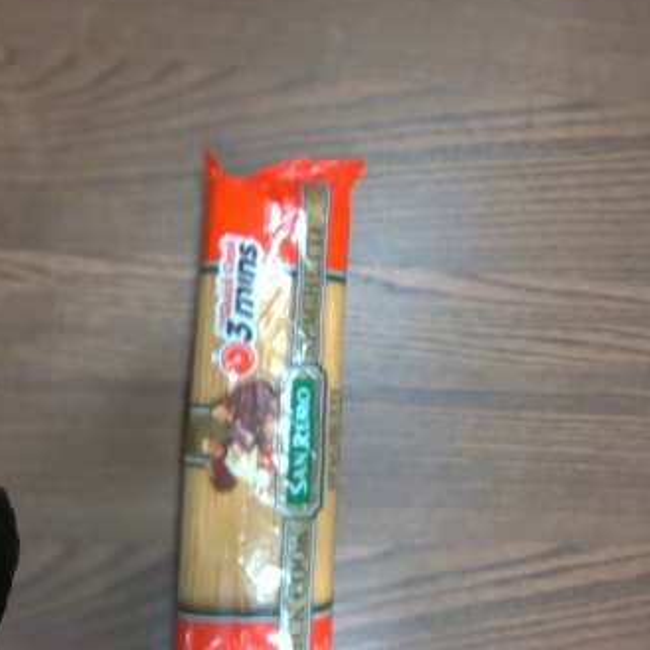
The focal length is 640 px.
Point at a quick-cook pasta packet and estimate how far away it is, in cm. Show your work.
Location: (263, 423)
Edges: (191, 399), (341, 409)
Span in pixels = √((341 - 191)² + (409 - 399)²) = 150 px
Real span ≈ 8.1 cm
Depth = focal length · real span / span in pixels = 640 · 8.1 / 150 = 34.6 cm
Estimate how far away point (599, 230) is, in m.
0.412
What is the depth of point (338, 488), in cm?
37.5
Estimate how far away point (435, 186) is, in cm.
40.1
